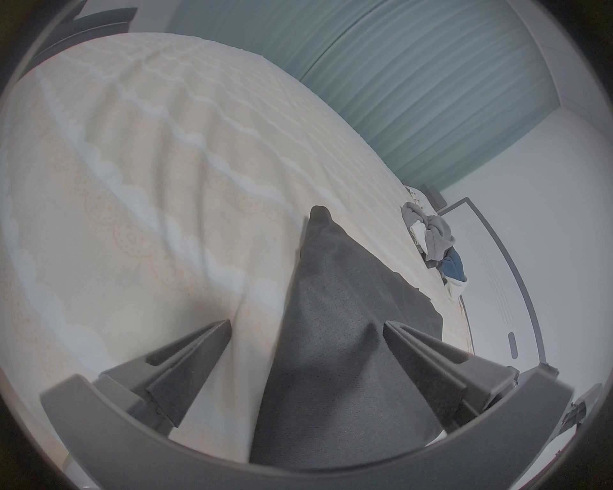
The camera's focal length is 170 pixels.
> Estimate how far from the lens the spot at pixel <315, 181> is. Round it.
The camera sees the spot at pixel <315, 181> at a depth of 20 cm.
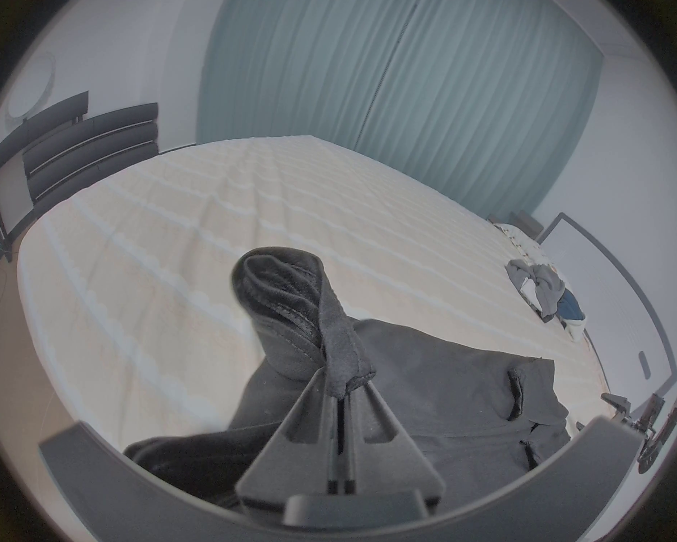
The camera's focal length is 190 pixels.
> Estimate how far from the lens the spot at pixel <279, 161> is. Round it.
The camera sees the spot at pixel <279, 161> at a depth of 49 cm.
